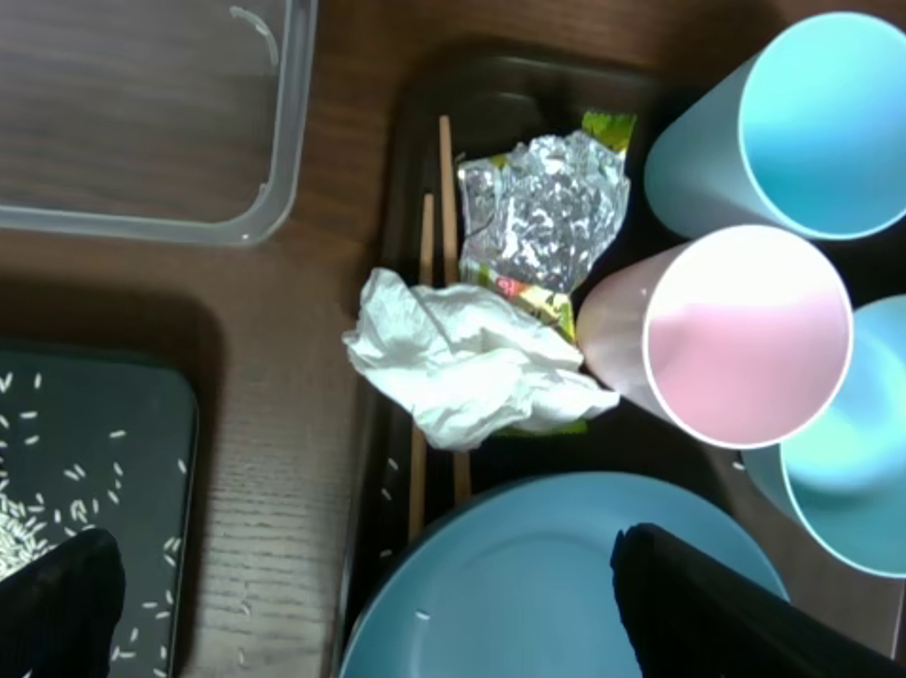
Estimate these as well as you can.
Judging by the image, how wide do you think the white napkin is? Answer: About 66mm
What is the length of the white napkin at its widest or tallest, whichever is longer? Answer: About 99mm
